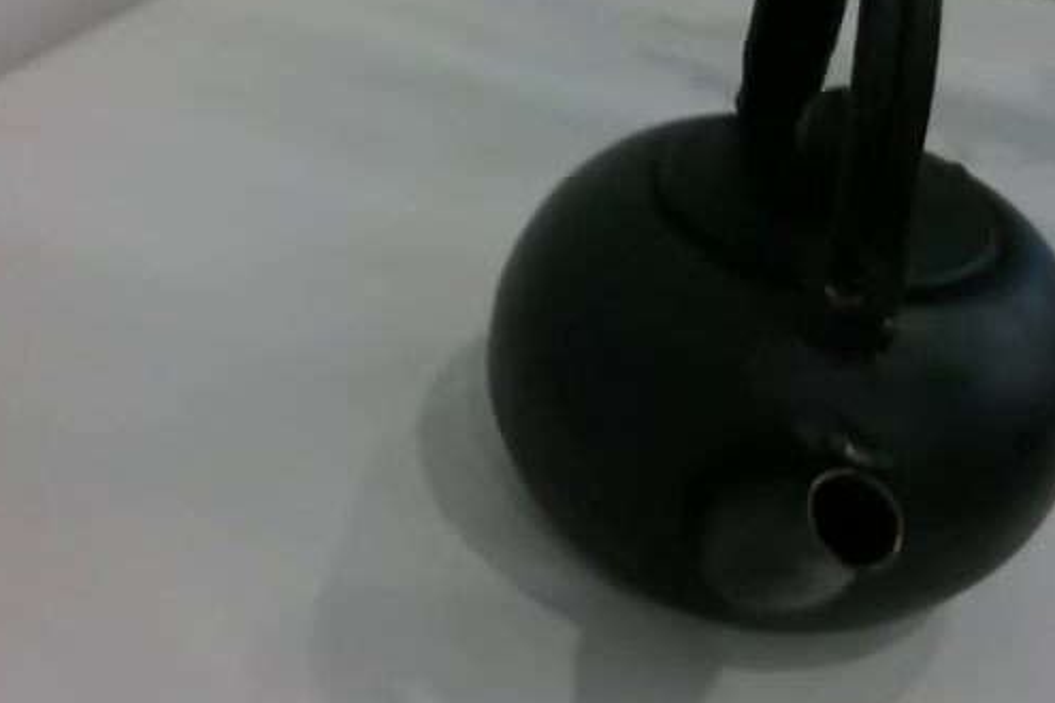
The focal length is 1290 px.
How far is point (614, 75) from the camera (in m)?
0.52
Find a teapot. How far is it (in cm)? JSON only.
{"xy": [791, 395], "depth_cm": 24.0}
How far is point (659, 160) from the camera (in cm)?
28.1
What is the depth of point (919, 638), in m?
0.30
